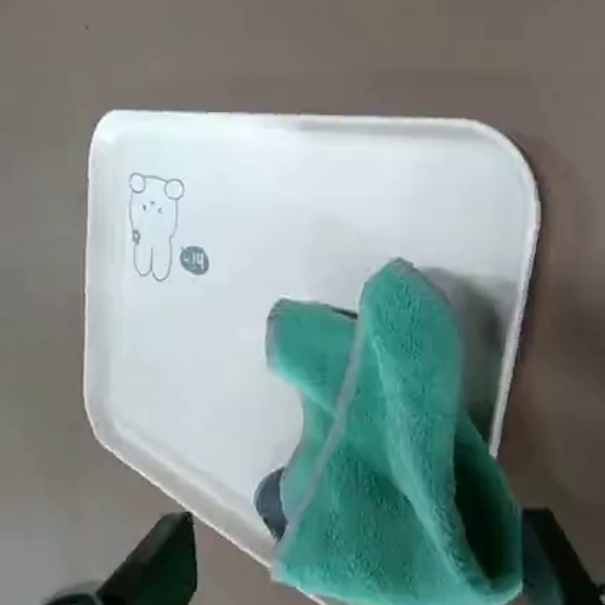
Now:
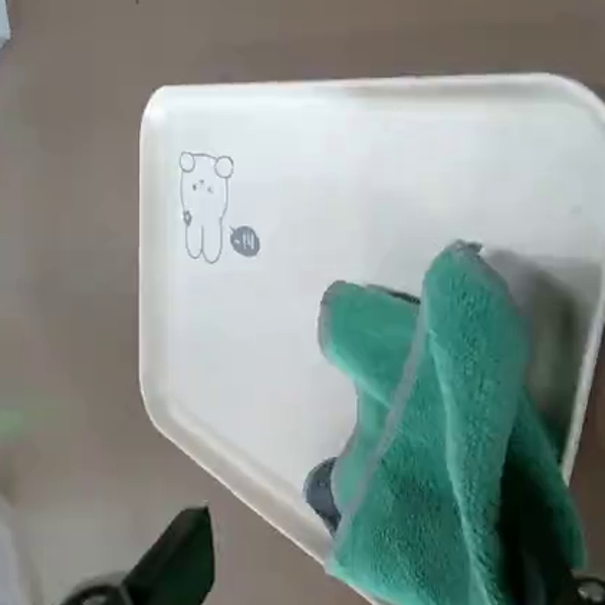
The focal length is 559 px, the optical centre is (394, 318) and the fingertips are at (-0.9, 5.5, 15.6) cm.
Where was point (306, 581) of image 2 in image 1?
[255, 589]
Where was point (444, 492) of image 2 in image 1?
[387, 488]
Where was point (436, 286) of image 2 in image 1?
[379, 297]
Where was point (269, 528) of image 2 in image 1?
[220, 538]
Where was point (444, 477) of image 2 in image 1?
[388, 474]
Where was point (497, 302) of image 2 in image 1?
[439, 309]
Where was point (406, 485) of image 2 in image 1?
[350, 486]
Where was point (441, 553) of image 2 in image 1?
[385, 543]
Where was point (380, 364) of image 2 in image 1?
[324, 373]
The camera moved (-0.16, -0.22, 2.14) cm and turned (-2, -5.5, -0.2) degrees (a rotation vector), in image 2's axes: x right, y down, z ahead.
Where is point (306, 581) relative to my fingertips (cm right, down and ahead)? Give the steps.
Same point in image 1: (255, 589)
Lens distortion: small
Without the rotation = (255, 589) rotated by (2, 5.5, 0.2) degrees = (312, 560)
Parallax in y = 560 - 581 = -21 px
Pixels from centre = 560 - 318 = 242 px
Depth = (focal length * move down - pixels from centre * move ahead) / parallax = (559 * (-0.22) - 242 * 2.14) / (-21) = (-122.98 - 517.88) / (-21) = -640.86 / (-21) = 30.5 cm
Right of the camera: about -4.8 cm
Down from the camera: about 14.5 cm
Offset = (right, down, depth) - fingertips = (-4.8, 14.5, 30.5) - (-0.9, 5.5, 15.6) = (-3.9, 9.0, 14.9) cm
Between the fingers? no
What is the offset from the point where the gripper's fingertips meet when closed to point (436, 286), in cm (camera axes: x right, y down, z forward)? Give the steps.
Same point in image 1: (379, 297)
Lens distortion: small
Without the rotation = (379, 297) rotated by (2, 5.5, 0.2) degrees = (433, 277)
Parallax in y = 277 - 286 = -9 px, too small to triangulate
Depth by eye: about 15.1 cm
Right of the camera = (x - centre x) * depth / focal length = (436 - 394) * 15.1 / 559 = 1.1 cm
Down from the camera = (y - centre y) * depth / focal length = (286 - 318) * 15.1 / 559 = -0.9 cm
Offset = (right, down, depth) - fingertips = (1.1, -0.9, 15.1) - (-0.9, 5.5, 15.6) = (2.0, -6.4, -0.5) cm
Between the fingers? no
